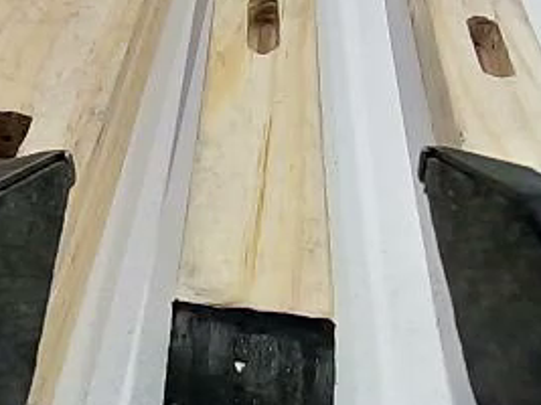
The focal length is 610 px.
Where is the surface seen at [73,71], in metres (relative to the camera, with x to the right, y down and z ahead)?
(-0.055, -0.037, 0.169)

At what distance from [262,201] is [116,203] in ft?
0.153

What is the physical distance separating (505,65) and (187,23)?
0.113 metres

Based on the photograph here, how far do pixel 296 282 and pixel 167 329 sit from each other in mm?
38

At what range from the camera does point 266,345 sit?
13.1 cm

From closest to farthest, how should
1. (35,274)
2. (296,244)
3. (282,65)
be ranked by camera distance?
(35,274) → (296,244) → (282,65)

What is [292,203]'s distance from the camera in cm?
15.4

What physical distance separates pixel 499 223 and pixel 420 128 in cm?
13.3

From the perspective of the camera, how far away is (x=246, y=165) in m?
0.162

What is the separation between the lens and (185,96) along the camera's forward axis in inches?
7.96

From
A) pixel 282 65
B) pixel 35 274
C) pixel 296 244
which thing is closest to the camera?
pixel 35 274

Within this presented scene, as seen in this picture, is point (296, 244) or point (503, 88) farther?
point (503, 88)

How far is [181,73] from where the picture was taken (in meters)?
0.209

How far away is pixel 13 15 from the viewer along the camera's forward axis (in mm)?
181

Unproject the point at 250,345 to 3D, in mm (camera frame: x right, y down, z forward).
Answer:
(-4, 29, 131)

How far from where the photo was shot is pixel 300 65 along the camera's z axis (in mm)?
187

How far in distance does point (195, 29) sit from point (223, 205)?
0.324 feet

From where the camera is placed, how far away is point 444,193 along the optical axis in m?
0.095

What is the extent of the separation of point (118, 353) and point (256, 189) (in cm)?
5.1

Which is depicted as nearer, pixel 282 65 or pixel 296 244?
pixel 296 244

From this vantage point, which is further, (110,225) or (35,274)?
(110,225)

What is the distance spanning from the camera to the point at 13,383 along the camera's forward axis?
3.21 inches

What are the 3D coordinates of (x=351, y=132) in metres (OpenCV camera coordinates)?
(0.027, -0.023, 0.201)
